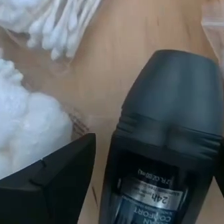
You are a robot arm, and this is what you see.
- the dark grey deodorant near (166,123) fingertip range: 2.8 centimeters
